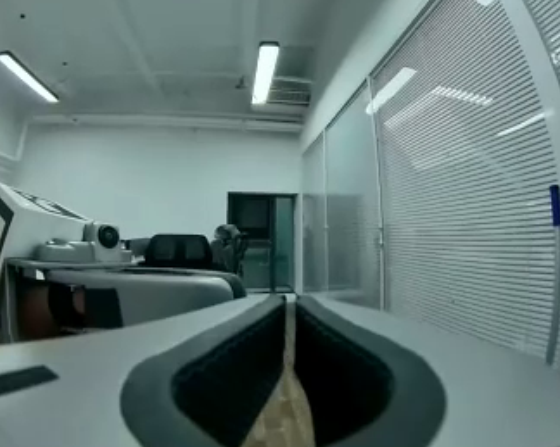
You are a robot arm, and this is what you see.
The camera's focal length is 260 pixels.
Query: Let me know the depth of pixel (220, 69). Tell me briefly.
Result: Pixel (220, 69) appears at a camera distance of 327.0 cm.
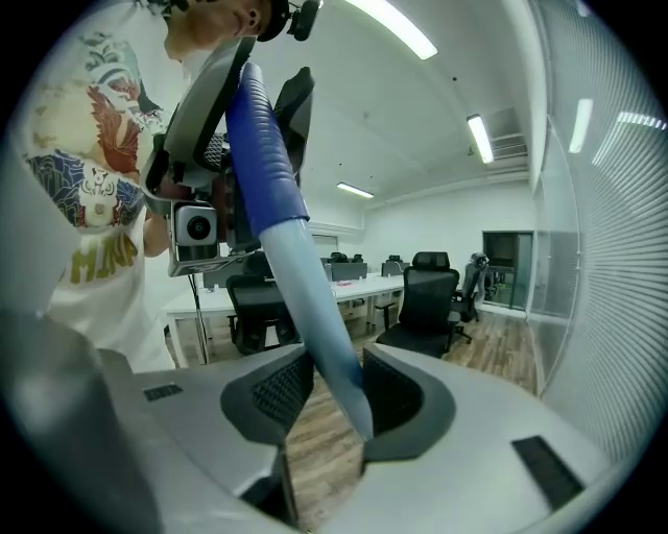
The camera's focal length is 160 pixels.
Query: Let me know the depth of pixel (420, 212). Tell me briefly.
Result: Pixel (420, 212) appears at a camera distance of 385.9 cm.
